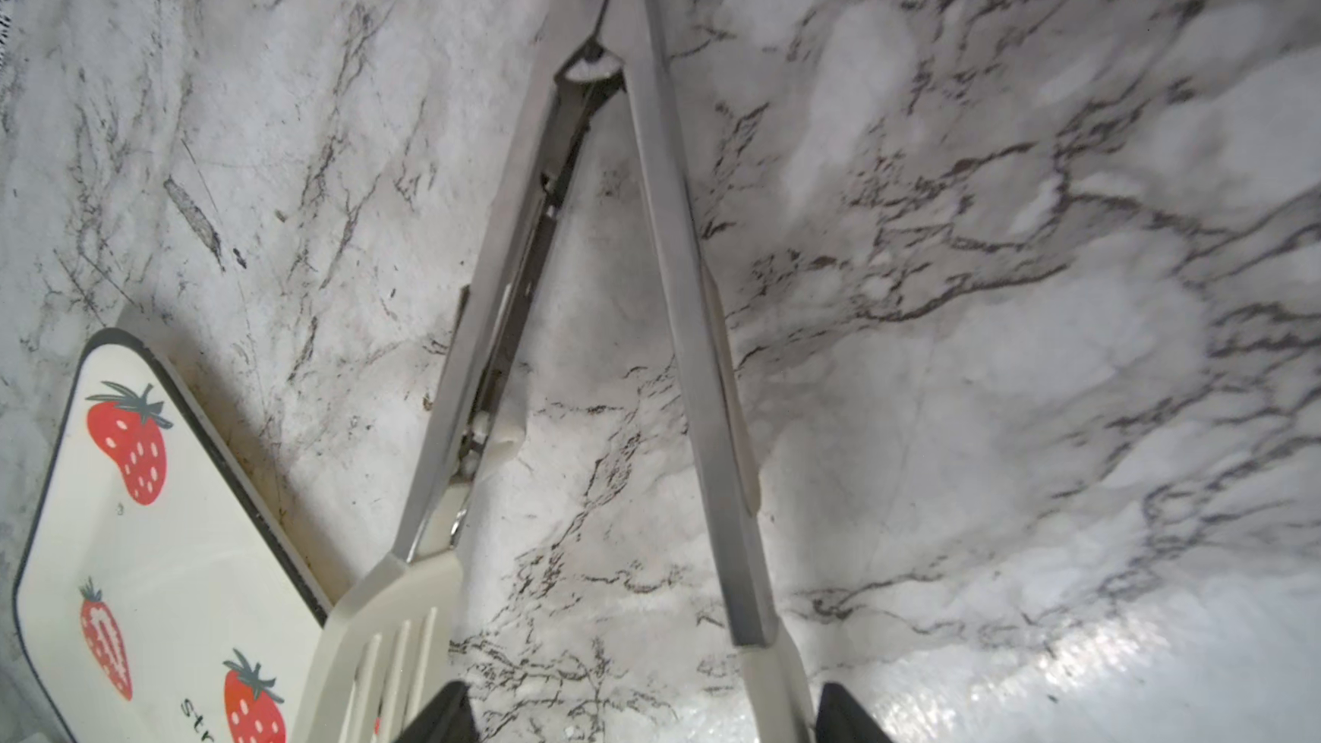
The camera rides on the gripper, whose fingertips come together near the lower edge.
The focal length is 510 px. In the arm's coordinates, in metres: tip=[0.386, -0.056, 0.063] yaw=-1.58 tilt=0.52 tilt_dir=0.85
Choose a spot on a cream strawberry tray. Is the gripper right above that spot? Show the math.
Cream strawberry tray: pixel (170, 587)
Where the gripper would land: (717, 592)
Gap right in the picture ~ -0.284 m
Gap up in the picture ~ -0.049 m
Picture right, in the arm's axes = (cos(yaw), sin(yaw)) = (cos(-1.58), sin(-1.58)) = (-0.009, -1.000)
Picture up, in the arm's axes = (-sin(yaw), cos(yaw)) = (1.000, -0.009)
Move = gap right * picture right + gap up * picture up = -0.284 * (-0.009, -1.000) + (-0.049) * (1.000, -0.009) = (-0.046, 0.284) m
Goal = tip + move = (0.386, -0.056) + (-0.046, 0.284) = (0.340, 0.228) m
Length of the move = sqrt((-0.046)**2 + 0.284**2) = 0.288 m
Lined up (within 0.02 m)? 0.288 >= 0.02, so no
